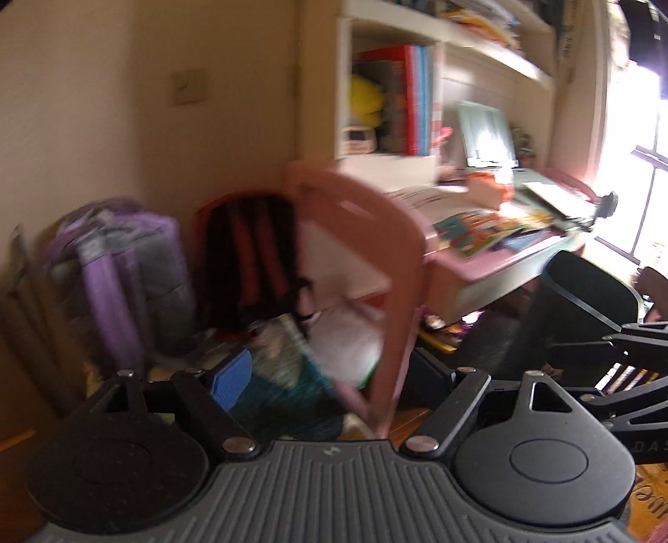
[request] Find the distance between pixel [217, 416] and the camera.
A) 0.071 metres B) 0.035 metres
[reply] A) 0.071 metres
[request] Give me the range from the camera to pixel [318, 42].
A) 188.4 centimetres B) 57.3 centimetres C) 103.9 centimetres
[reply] B) 57.3 centimetres
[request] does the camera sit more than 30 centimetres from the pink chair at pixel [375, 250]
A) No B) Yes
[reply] B) Yes
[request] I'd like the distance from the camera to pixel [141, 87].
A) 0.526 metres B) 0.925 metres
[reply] A) 0.526 metres
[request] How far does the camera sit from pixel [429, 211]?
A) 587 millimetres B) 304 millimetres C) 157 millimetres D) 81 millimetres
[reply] A) 587 millimetres
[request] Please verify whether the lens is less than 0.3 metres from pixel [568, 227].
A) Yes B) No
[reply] B) No
